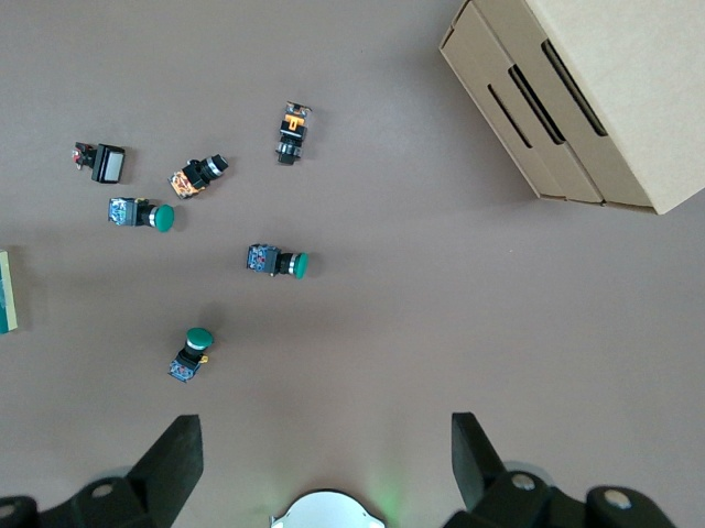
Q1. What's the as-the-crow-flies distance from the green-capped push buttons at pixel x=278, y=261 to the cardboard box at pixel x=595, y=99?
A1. about 0.412 meters

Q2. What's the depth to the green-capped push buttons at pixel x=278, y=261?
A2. about 0.589 meters

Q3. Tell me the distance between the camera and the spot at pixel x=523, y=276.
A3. about 0.607 meters

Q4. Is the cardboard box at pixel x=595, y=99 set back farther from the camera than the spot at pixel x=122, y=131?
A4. no

